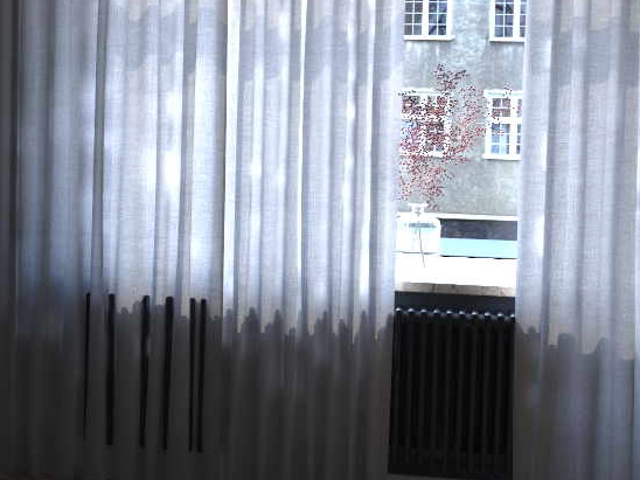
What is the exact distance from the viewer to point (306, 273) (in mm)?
3853

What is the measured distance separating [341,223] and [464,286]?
533 millimetres

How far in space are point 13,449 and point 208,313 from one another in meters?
0.97

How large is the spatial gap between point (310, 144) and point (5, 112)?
4.01 feet

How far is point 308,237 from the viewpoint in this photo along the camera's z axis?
151 inches

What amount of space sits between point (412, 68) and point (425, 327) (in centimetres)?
105

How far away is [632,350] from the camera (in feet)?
12.3

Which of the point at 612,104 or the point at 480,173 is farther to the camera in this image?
the point at 480,173

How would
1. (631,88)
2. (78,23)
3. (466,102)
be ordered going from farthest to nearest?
(466,102)
(78,23)
(631,88)

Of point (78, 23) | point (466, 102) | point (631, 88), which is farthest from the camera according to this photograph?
point (466, 102)

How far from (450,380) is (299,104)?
1158 mm

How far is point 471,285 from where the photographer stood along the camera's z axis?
396cm

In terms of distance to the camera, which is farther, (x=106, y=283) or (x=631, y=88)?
(x=106, y=283)

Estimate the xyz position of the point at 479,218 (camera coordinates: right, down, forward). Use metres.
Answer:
(0.63, -0.09, 4.20)

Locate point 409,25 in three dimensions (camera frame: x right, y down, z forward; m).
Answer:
(0.36, -0.86, 4.16)

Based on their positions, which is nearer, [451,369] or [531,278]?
[531,278]

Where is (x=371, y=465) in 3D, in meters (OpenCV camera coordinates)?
(0.19, 0.83, 3.90)

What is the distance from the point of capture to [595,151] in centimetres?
370

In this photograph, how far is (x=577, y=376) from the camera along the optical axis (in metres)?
3.79

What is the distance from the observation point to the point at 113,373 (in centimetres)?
405

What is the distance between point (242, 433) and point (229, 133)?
1.14 meters

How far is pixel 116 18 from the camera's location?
393 cm

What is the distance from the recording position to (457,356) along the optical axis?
3930 millimetres
